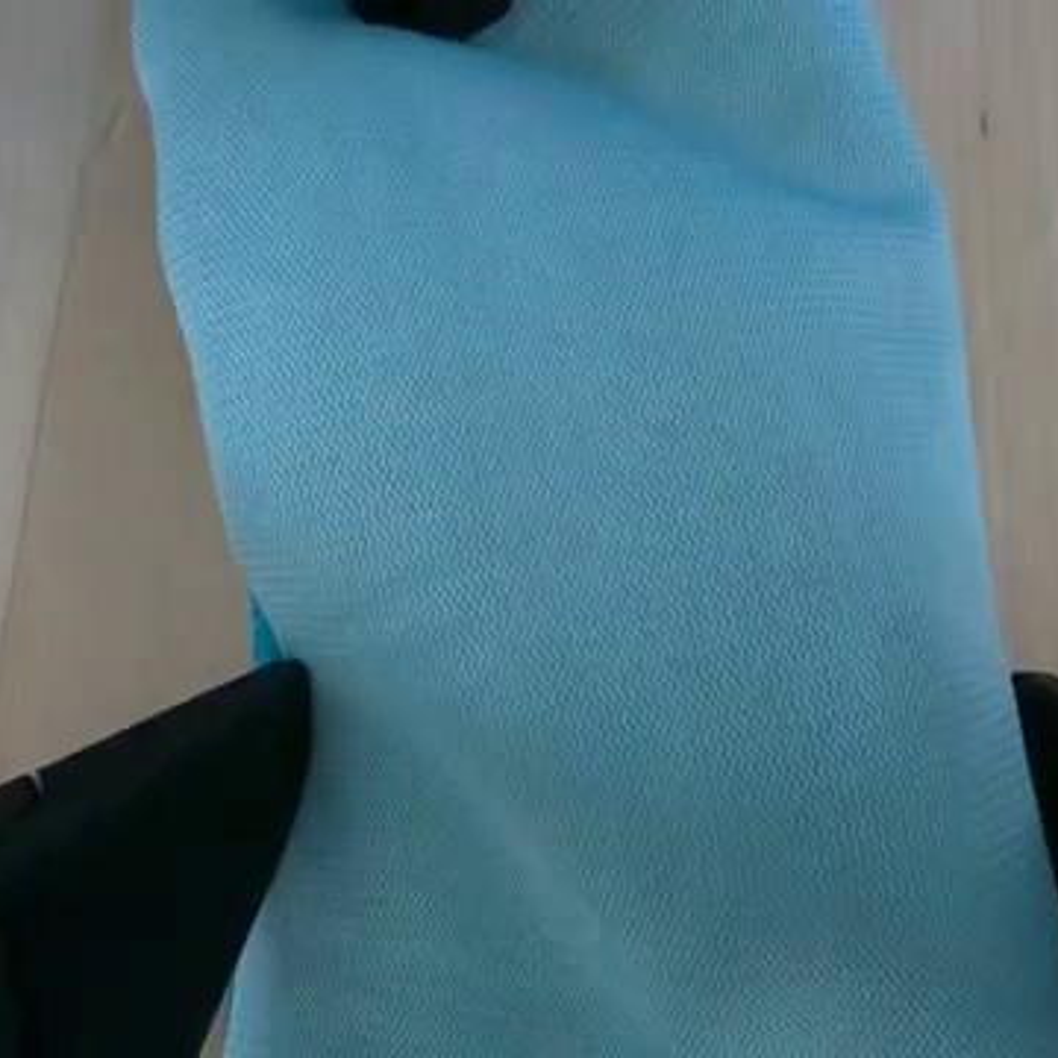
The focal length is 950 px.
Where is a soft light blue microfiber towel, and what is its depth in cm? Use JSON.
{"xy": [556, 248], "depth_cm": 10.4}
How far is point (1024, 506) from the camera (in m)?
0.109
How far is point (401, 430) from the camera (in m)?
0.100
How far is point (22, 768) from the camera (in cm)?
10.8
